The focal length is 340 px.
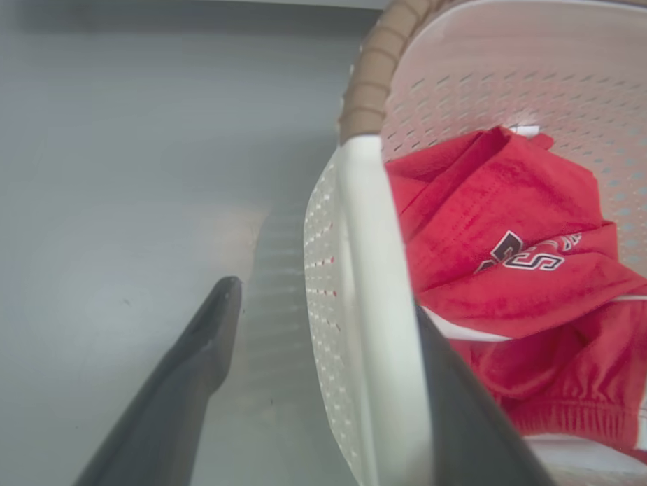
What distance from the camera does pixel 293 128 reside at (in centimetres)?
24.9

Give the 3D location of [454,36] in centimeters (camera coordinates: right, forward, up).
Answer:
(5.3, 14.1, 8.3)

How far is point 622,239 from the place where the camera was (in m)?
0.25

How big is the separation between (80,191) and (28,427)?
0.467 ft

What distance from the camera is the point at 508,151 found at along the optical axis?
0.17m

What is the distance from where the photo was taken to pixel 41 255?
19.8 centimetres

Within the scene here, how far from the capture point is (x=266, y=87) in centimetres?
24.8

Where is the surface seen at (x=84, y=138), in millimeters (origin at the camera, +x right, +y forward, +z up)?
(-149, 212, 66)

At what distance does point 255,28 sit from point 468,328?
0.24 metres

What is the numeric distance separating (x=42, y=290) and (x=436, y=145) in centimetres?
24.9

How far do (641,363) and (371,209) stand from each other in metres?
0.16

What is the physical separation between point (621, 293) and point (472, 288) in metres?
0.07

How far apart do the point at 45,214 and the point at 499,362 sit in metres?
0.27

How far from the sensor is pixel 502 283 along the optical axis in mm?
174

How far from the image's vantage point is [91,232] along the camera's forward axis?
0.677 ft

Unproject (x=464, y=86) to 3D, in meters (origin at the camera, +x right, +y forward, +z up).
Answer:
(0.071, 0.177, 0.079)

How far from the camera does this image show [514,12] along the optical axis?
13.8 centimetres

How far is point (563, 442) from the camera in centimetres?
17.1
